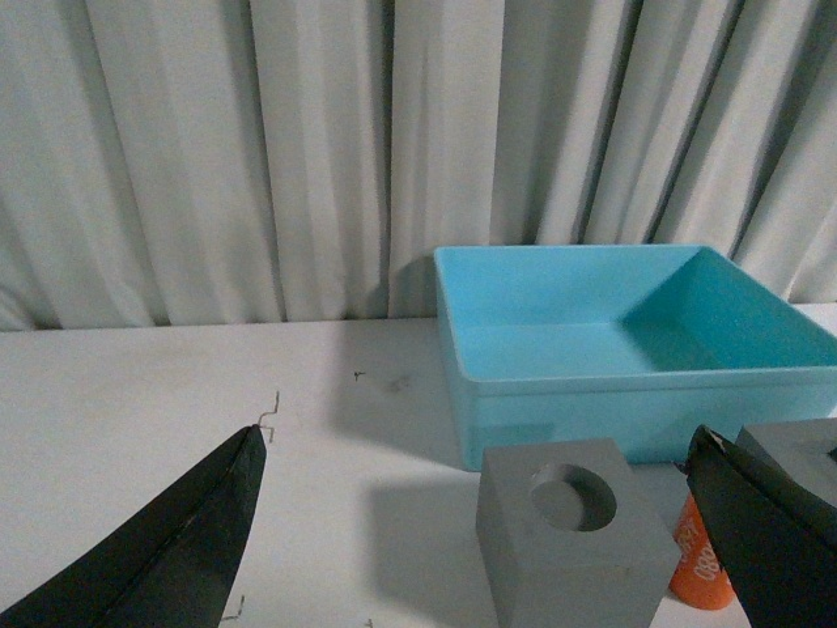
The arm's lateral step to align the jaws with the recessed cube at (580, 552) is 0.078m right.
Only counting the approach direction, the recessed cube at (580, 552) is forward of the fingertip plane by 0.101m.
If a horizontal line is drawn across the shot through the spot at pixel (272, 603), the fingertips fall above it.
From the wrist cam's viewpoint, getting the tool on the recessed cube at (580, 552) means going down.
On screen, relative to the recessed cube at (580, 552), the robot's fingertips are higher.
